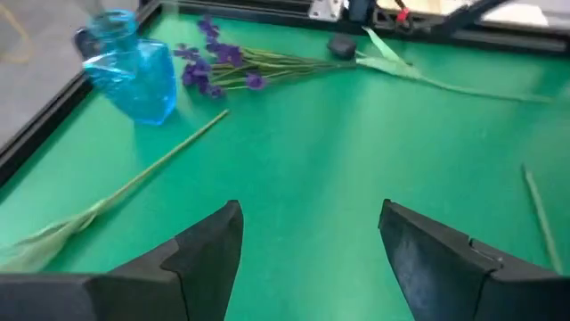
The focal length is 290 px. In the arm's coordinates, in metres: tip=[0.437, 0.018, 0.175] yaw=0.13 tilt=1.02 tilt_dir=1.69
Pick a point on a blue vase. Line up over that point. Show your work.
Blue vase: pixel (129, 68)
Where the gripper would land: (296, 313)
Gap right in the picture ≈ -0.174 m
Gap up in the picture ≈ 0.209 m
Picture right, in the arm's axes = (cos(yaw), sin(yaw)) = (cos(0.13), sin(0.13)) = (0.992, 0.130)
Picture up, in the arm's axes = (-sin(yaw), cos(yaw)) = (-0.130, 0.992)
Move = gap right × picture right + gap up × picture up = -0.174 × (0.992, 0.130) + 0.209 × (-0.130, 0.992) = (-0.200, 0.185) m
New position = tip + move = (0.437, 0.018) + (-0.200, 0.185) = (0.237, 0.203) m
Length of the move = √((-0.200)² + 0.185²) = 0.272 m
Lined up already (within 0.02 m)? 0.272 ≥ 0.02, so no
